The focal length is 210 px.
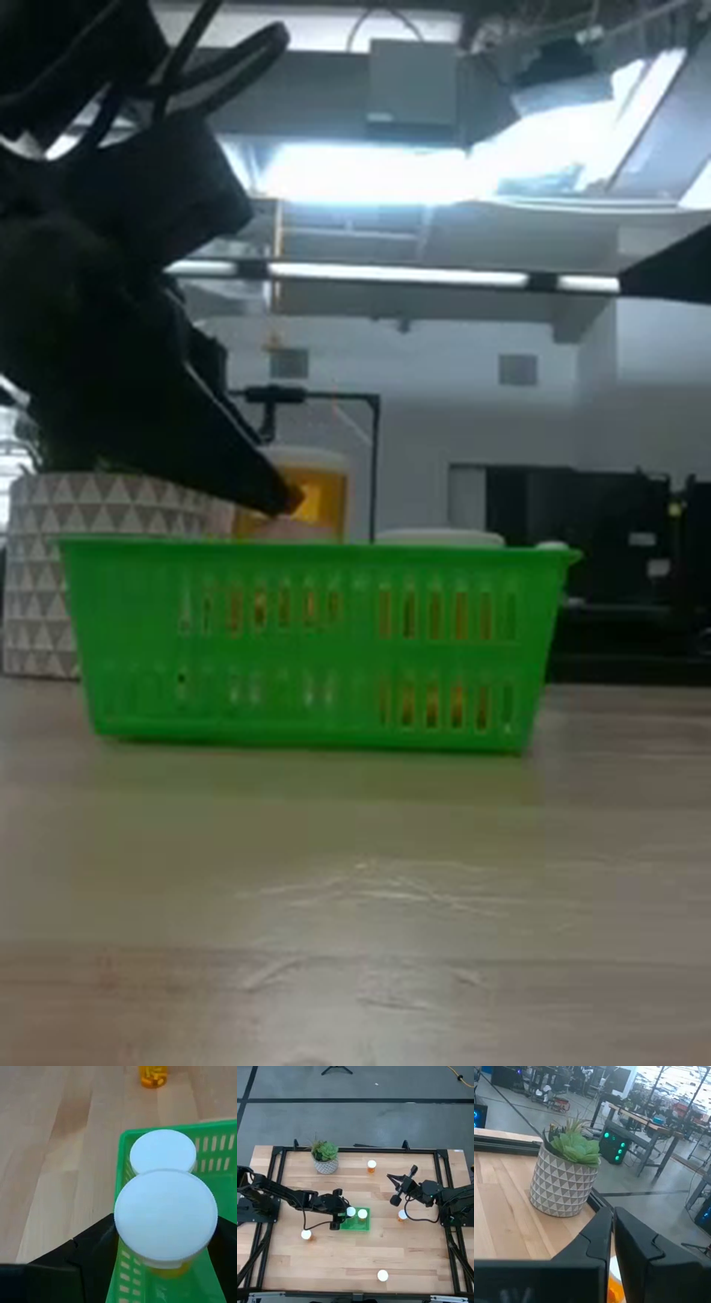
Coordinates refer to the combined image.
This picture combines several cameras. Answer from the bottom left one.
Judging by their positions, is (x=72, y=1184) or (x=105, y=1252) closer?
(x=105, y=1252)

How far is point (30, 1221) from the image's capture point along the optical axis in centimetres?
22.0

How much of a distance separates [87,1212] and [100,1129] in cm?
11.3

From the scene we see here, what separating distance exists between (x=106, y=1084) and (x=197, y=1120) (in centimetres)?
15.4

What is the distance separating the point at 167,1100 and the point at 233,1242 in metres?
0.243

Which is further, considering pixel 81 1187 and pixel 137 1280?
pixel 81 1187

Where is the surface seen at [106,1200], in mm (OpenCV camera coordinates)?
(-12, 16, 213)

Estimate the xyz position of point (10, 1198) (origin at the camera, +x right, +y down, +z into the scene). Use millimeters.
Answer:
(-117, 15, 242)

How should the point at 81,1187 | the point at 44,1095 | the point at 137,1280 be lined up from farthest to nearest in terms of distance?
the point at 44,1095
the point at 81,1187
the point at 137,1280

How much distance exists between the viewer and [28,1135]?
0.294 meters

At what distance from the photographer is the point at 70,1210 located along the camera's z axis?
216 mm

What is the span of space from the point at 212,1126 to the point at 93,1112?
17.8cm

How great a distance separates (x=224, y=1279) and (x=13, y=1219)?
0.682ft

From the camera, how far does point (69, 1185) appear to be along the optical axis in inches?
9.20

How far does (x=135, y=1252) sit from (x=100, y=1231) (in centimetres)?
1.7

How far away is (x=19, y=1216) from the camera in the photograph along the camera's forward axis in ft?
0.742

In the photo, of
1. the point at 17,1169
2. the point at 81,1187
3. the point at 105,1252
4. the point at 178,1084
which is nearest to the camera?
the point at 105,1252

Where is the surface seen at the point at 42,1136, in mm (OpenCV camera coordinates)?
(-98, -62, 286)

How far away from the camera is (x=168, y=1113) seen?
0.261 meters

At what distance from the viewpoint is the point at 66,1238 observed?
7.92 inches

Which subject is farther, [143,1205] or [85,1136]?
[85,1136]

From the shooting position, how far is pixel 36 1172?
25.4 centimetres

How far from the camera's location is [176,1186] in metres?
0.098
